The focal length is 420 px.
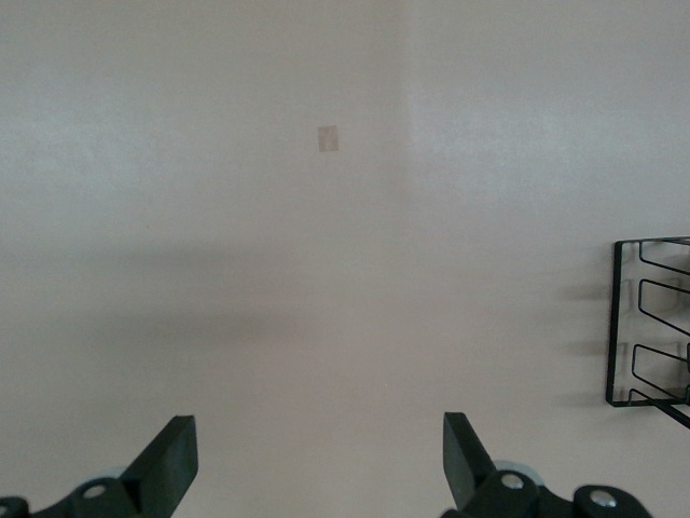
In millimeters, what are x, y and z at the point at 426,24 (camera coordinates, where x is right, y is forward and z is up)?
(92, 488, 281)

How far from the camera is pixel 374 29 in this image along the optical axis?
0.49m

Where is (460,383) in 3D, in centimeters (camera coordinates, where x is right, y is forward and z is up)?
(15.1, 56.1, -16.1)

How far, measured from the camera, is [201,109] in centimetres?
50.2

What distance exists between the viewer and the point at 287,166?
1.685 feet

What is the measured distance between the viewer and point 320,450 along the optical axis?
1.890 feet

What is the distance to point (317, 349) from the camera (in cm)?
55.2

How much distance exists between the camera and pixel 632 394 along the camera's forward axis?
1.855ft

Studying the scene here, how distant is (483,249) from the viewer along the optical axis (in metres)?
0.53

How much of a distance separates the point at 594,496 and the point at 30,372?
0.67m

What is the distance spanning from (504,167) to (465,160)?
0.05 metres

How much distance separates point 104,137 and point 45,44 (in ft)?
0.39

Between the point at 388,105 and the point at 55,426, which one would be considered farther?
the point at 55,426

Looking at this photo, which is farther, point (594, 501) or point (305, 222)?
point (305, 222)

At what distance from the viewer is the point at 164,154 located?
1.674 ft

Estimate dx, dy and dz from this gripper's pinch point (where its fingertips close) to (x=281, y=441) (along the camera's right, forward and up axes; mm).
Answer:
(-81, 409, -183)

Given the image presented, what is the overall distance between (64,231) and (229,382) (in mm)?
285

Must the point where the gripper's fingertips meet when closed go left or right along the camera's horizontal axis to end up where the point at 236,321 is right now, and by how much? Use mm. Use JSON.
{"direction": "left", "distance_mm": 135}

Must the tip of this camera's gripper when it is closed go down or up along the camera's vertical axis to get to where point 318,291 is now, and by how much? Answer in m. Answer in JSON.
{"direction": "up", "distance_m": 0.026}

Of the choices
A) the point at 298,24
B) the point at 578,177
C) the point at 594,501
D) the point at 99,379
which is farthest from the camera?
the point at 99,379

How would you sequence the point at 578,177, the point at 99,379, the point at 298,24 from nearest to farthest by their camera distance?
the point at 298,24
the point at 578,177
the point at 99,379

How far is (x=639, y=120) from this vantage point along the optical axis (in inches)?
19.97

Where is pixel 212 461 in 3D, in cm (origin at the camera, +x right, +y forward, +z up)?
(-18.9, 57.8, -27.5)

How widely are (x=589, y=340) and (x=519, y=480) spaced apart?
1.744 ft

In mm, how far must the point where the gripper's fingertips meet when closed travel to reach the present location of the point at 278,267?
382

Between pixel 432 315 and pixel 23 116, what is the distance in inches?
22.15

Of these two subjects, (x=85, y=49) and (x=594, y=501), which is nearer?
(x=594, y=501)
